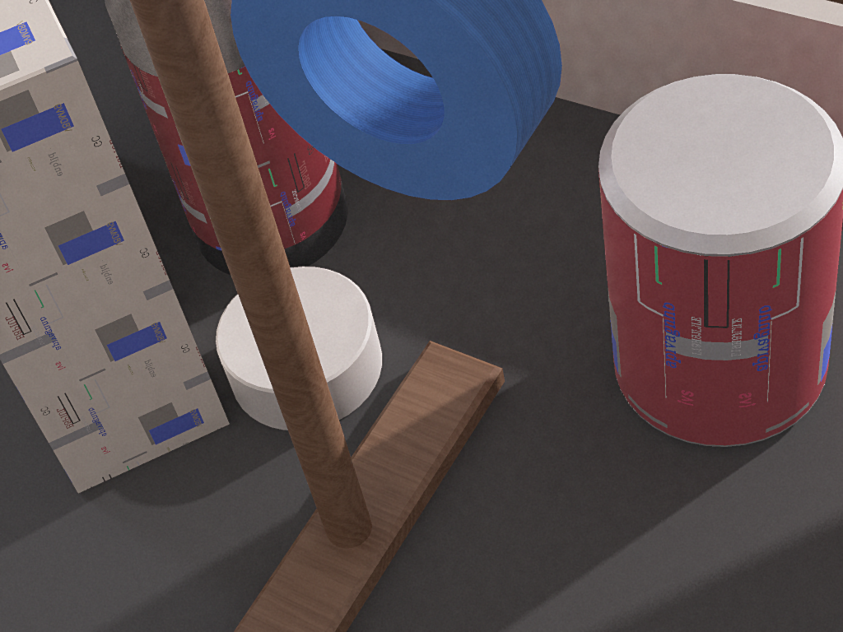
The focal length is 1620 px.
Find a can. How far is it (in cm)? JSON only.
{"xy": [722, 255], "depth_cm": 46.9}
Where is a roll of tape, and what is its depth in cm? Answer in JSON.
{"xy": [399, 105], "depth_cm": 32.7}
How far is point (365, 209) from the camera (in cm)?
64.3
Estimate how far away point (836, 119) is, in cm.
59.7
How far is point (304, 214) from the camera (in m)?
0.608
